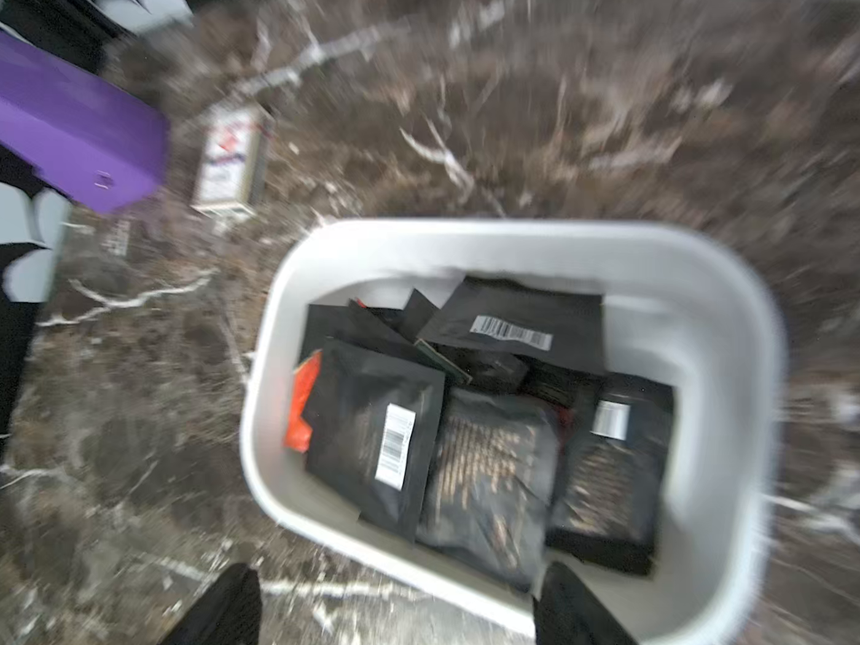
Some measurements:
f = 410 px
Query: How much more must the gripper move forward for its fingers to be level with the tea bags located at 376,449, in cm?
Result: The approach depth from the fingertips to the tea bags located at 376,449 is about 11.1cm.
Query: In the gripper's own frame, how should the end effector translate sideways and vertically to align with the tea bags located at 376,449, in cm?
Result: The alignment correction needed for the tea bags located at 376,449 in the end effector's frame is 0.9cm to the left and 6.0cm down.
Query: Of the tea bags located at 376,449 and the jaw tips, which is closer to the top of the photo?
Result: The tea bags located at 376,449 is closer to the top edge than the jaw tips.
